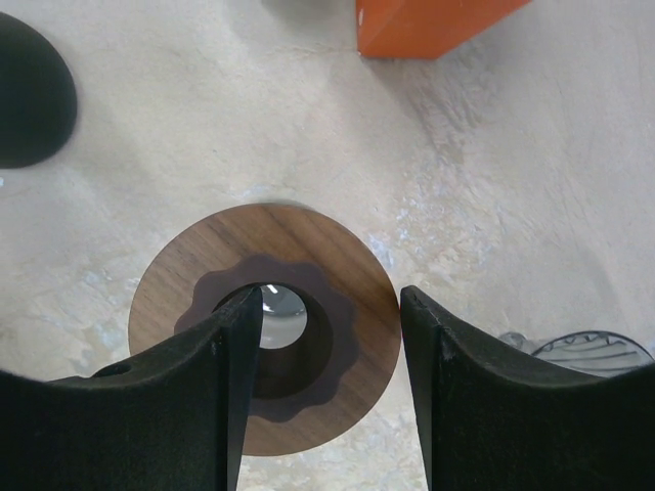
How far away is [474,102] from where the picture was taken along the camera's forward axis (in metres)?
0.277

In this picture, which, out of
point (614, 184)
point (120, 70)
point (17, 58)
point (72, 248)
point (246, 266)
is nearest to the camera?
point (246, 266)

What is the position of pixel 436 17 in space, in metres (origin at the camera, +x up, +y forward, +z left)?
(0.112, 0.191, -0.049)

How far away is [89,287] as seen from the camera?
0.279 meters

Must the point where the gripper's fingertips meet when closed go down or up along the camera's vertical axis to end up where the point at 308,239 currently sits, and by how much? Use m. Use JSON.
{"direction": "up", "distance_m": 0.020}

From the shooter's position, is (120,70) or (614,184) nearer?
(120,70)

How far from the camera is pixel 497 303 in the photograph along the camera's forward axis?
0.312m

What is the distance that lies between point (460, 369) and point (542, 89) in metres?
0.272

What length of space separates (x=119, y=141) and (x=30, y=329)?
0.490ft

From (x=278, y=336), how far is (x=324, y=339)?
0.147 m

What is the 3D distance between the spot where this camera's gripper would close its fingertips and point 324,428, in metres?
0.053

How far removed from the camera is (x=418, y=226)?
0.960 feet

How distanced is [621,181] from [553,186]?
0.056m

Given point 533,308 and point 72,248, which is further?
point 533,308

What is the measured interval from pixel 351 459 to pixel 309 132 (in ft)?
0.858

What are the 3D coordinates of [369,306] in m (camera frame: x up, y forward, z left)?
(-0.021, 0.149, -0.013)

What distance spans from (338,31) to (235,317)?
22.1 cm

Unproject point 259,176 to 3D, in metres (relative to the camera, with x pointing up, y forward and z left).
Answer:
(0.051, 0.274, 0.051)

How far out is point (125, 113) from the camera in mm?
257

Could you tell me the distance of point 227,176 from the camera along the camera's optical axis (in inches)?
10.70

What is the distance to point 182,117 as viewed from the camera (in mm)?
261

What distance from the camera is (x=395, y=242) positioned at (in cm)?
29.4

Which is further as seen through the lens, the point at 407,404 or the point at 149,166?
the point at 407,404

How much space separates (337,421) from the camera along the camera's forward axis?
155 mm

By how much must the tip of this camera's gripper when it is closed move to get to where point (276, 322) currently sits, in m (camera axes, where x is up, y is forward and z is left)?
(-0.037, 0.145, 0.041)

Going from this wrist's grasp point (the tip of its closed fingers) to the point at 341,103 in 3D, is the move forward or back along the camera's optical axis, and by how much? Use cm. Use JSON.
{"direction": "forward", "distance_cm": 11.9}

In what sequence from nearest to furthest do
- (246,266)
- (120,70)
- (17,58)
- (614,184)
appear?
(246,266) < (17,58) < (120,70) < (614,184)
